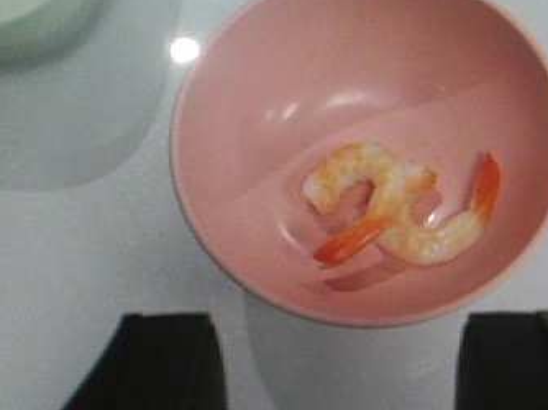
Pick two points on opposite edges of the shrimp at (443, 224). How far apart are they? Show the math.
Physical span ≈ 4.5 cm
Opposite edges: (400, 257), (499, 184)
Span in pixels = √((499 - 400)² + (257 - 184)²) = 123 px
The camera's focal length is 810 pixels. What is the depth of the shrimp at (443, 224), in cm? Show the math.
Distance = focal length · physical span / span in pixels = 810 · 4.5 / 123 = 29.6 cm
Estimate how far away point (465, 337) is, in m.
0.11
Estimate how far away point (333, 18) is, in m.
0.31
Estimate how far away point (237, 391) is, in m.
0.30
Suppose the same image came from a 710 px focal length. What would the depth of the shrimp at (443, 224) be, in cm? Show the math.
Distance = focal length · physical span / span in pixels = 710 · 4.5 / 123 = 26.0 cm
